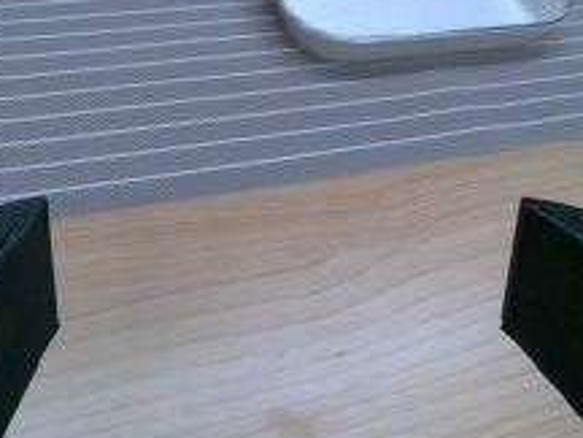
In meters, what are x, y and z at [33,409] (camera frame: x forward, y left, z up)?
(0.170, 0.078, -0.057)

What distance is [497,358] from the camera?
21.3 cm

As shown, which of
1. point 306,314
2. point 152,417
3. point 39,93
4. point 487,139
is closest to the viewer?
point 152,417

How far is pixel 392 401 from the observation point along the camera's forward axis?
19.7 centimetres

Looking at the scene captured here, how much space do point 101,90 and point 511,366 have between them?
19.0cm

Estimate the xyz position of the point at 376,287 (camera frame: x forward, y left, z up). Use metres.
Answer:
(0.215, -0.030, -0.024)

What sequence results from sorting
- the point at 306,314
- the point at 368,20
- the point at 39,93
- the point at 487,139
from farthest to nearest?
1. the point at 368,20
2. the point at 487,139
3. the point at 39,93
4. the point at 306,314

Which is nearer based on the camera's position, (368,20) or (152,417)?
(152,417)

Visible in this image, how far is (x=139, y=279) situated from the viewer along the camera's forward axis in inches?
7.94

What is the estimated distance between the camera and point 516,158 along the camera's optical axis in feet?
0.877

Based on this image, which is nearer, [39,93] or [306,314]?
[306,314]

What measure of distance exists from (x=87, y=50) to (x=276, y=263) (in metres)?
0.131

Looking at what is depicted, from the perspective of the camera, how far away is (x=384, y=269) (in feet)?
0.723

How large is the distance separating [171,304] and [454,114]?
0.518ft

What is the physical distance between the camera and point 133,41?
0.261 metres

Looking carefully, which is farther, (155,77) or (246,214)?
(155,77)

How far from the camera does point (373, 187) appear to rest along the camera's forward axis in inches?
9.50

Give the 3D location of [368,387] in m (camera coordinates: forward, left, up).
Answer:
(0.197, -0.024, -0.055)

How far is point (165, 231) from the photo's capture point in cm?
21.4

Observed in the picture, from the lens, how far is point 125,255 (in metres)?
0.206

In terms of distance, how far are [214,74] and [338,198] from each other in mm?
81

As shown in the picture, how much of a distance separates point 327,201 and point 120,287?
0.086 m

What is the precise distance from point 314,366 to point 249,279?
0.038 m
